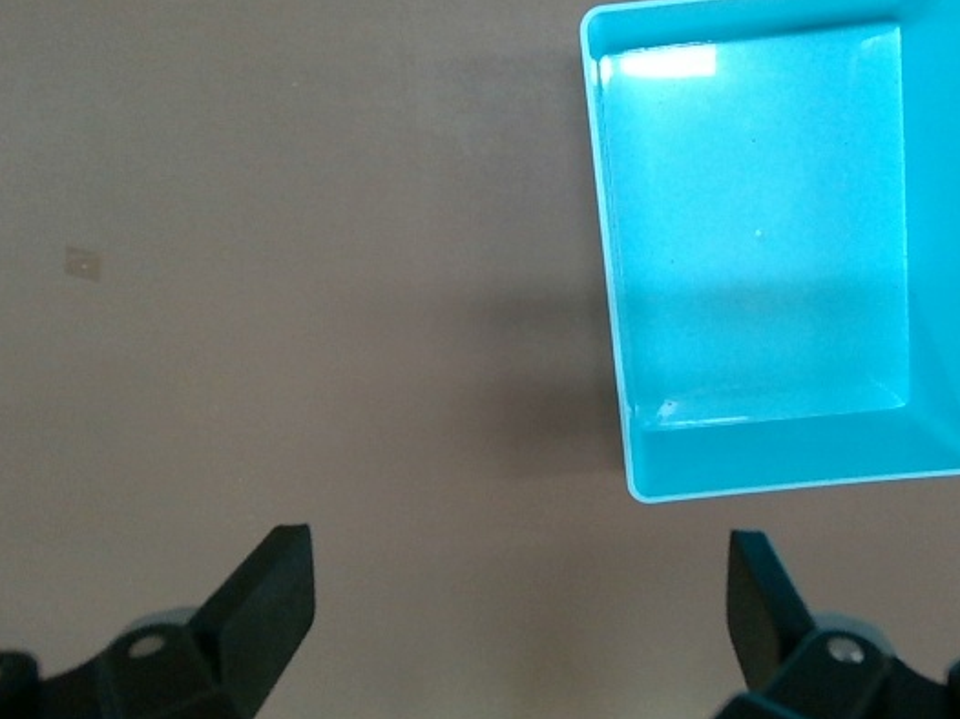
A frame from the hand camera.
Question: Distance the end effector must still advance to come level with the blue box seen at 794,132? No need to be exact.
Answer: Looks like 15 in.

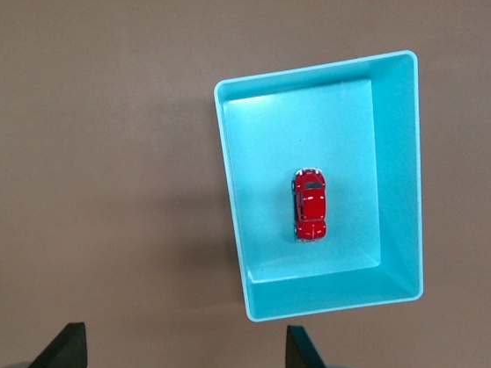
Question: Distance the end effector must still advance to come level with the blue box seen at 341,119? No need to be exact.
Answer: Looks like 14 in.

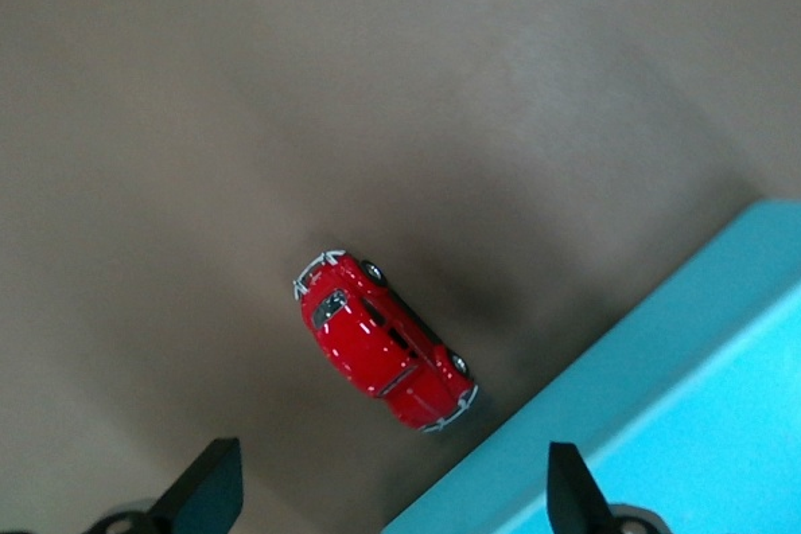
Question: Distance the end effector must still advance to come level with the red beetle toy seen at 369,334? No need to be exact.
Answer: Looks like 4 in.

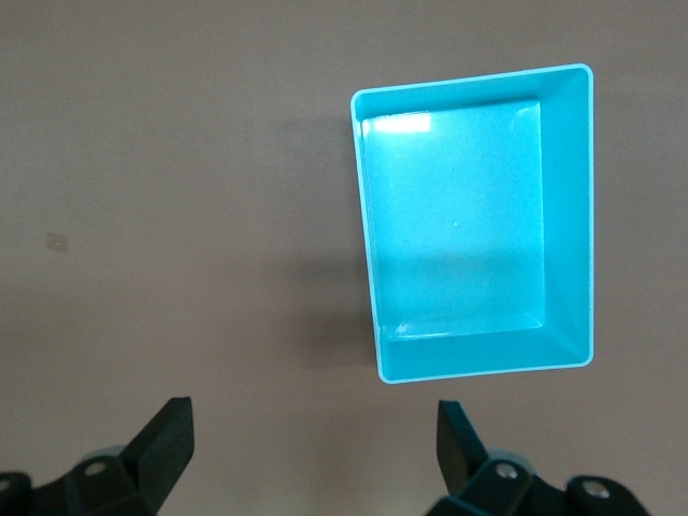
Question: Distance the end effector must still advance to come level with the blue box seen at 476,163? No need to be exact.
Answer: Looks like 15 in.

